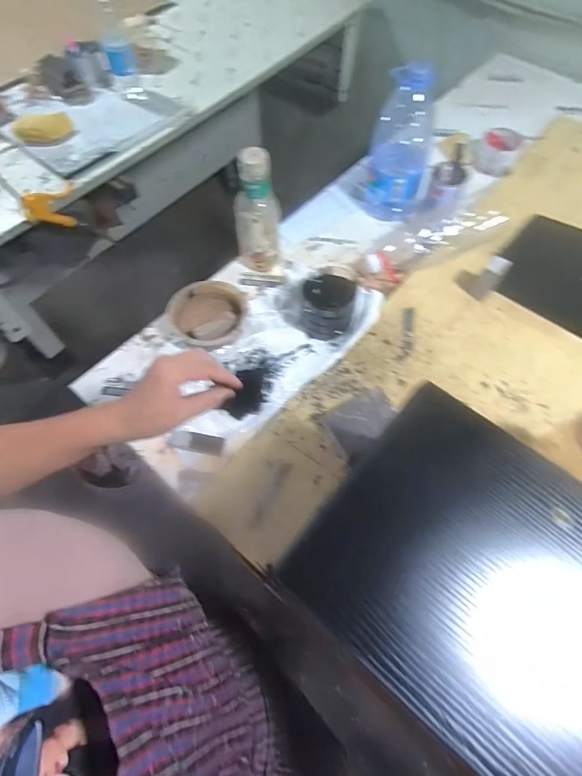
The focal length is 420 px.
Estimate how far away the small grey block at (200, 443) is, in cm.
60.1
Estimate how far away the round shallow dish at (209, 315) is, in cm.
70.1
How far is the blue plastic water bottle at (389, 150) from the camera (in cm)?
74.5
